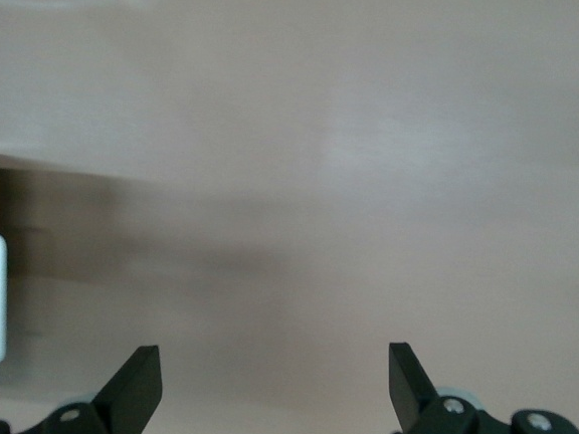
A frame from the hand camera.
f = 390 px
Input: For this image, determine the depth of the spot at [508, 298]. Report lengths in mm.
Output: 554 mm, roughly.
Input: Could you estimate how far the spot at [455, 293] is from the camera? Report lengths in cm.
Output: 56.0 cm.
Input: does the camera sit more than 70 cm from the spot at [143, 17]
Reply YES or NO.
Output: NO
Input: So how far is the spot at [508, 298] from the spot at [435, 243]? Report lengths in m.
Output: 0.133 m or so.
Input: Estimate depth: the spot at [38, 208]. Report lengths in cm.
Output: About 60.9 cm.
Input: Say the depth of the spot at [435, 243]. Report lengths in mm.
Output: Looks like 555 mm.
